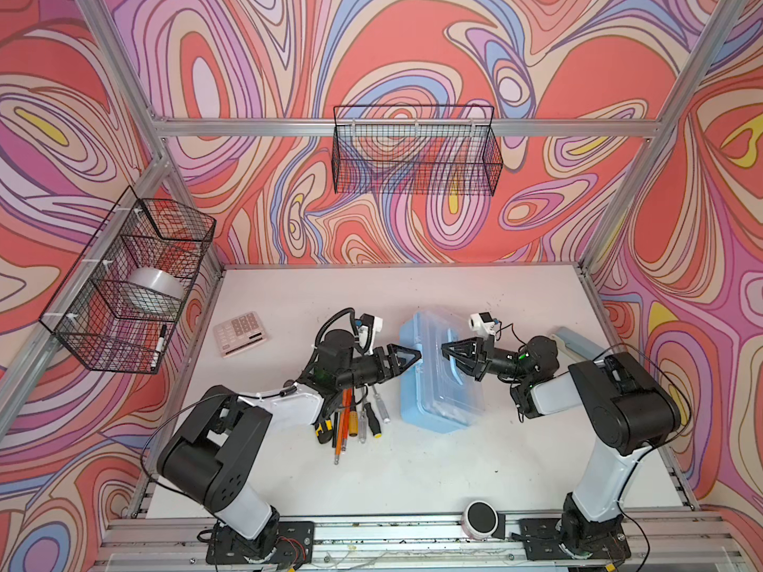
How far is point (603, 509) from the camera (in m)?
0.619
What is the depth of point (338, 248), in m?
1.225
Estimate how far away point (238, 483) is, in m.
0.481
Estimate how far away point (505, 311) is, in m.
1.133
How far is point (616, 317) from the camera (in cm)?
113.8
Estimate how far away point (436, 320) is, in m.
0.937
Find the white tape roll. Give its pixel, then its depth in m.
(157, 294), 0.713 m
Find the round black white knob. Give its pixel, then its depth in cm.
(480, 519), 72.8 cm
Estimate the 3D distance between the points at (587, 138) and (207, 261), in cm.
113.2
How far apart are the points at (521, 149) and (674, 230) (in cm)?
40.7
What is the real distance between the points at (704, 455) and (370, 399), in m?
0.728
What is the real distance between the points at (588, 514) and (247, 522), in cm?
55.0
